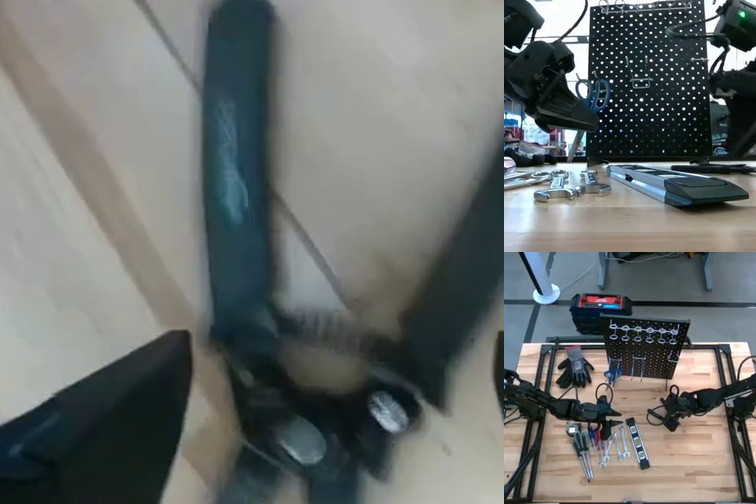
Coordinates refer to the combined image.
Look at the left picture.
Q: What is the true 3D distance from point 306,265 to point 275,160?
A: 3 cm.
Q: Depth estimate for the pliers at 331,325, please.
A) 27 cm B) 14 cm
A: B) 14 cm
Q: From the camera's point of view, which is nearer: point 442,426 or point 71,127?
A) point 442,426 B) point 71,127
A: A) point 442,426
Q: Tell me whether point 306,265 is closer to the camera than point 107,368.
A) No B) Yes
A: A) No
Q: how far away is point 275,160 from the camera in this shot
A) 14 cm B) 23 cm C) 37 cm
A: A) 14 cm
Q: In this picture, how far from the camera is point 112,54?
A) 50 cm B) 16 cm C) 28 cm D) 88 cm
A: B) 16 cm
